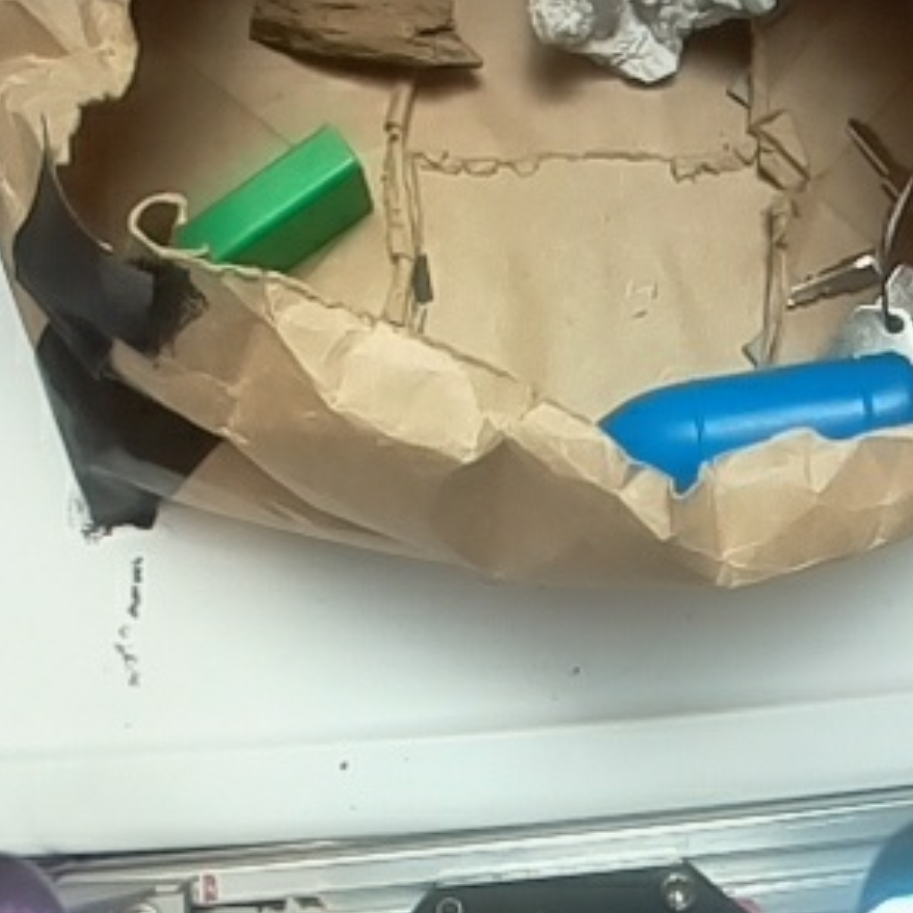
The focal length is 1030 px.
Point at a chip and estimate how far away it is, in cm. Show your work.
Position in the image: (359, 17)
Endpoints: (254, 7), (456, 27)
Size in the image = sqrt((456 - 254)**2 + (27 - 7)**2) = 203 px
Actual size ~ 6.0 cm
Distance from the camera = focal length * actual size / size in the image = 1030 * 6.0 / 203 = 30.4 cm
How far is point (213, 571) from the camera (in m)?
0.300
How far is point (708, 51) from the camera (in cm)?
30.5
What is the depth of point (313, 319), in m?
0.186
